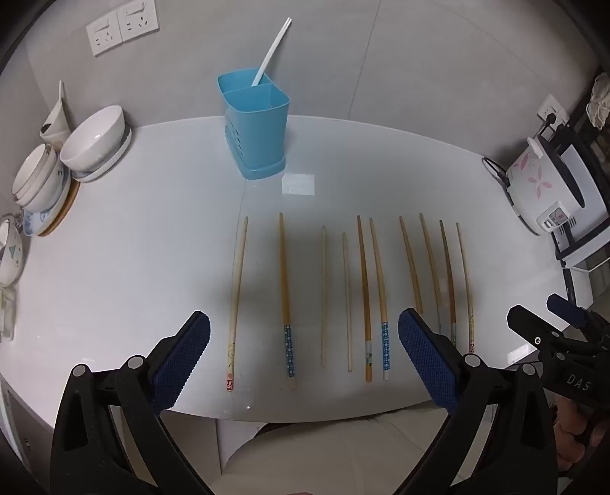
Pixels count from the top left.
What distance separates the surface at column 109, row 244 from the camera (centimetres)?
29.5 cm
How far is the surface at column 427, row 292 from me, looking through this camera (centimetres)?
31.7 cm
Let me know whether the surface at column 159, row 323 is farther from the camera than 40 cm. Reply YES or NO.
NO
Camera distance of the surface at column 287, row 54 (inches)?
12.4 in
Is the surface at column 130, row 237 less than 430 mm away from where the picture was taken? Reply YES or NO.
YES
